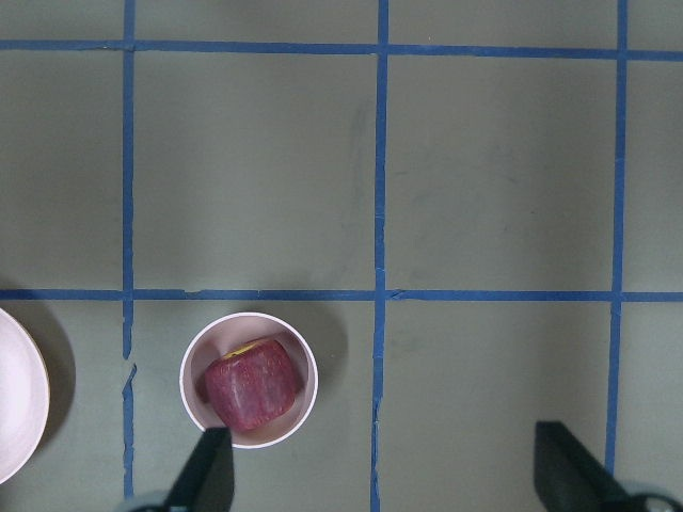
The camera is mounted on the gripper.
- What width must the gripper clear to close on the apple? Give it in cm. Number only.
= 7.9
